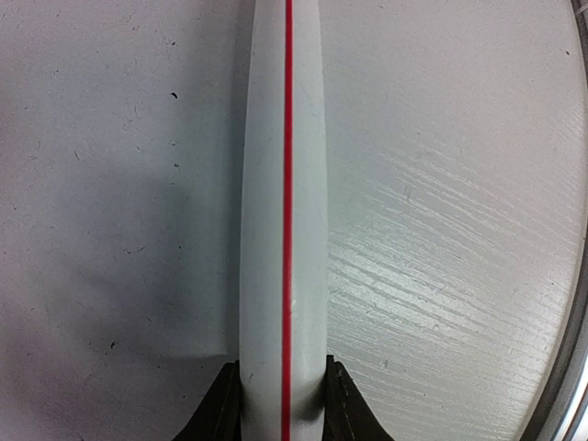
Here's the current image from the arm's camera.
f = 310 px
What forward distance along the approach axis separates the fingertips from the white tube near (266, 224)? approx. 0.4 in
